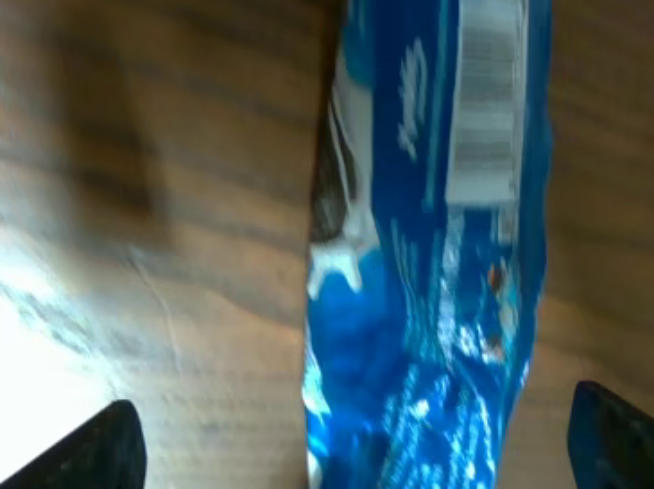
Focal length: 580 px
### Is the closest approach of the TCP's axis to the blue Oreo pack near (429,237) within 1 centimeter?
No

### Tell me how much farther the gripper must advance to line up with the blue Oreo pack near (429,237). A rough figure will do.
About 1 inch

